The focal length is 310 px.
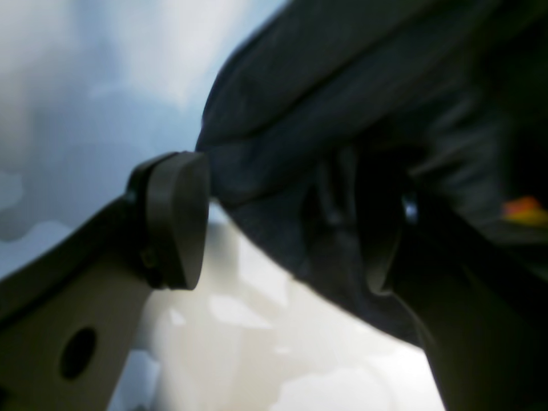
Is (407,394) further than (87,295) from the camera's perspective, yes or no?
Yes

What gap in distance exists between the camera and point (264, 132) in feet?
0.448

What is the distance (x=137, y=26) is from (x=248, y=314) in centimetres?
16.0

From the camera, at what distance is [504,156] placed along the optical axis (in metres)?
0.136

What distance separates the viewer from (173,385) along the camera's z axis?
0.564ft

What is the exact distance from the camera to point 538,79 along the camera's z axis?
5.12 inches

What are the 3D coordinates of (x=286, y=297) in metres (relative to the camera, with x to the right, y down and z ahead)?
(0.007, 0.048, 0.163)

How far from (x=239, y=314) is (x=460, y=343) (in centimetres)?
12.1

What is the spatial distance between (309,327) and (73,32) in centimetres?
19.9

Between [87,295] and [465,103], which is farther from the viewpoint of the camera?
[465,103]

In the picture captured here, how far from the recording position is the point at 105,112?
165 millimetres

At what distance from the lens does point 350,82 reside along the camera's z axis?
0.132 m

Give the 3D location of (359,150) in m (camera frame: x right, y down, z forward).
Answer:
(0.037, -0.024, 0.135)

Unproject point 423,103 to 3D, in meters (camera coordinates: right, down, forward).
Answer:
(0.065, -0.044, 0.134)

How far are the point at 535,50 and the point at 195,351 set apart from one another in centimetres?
21.4

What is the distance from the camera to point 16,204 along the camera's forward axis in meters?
0.173

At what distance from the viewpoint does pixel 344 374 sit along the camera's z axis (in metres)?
0.163

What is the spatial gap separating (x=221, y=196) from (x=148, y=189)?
0.058 m

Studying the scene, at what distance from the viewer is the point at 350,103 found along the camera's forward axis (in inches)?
5.16

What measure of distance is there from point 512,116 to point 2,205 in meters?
0.260
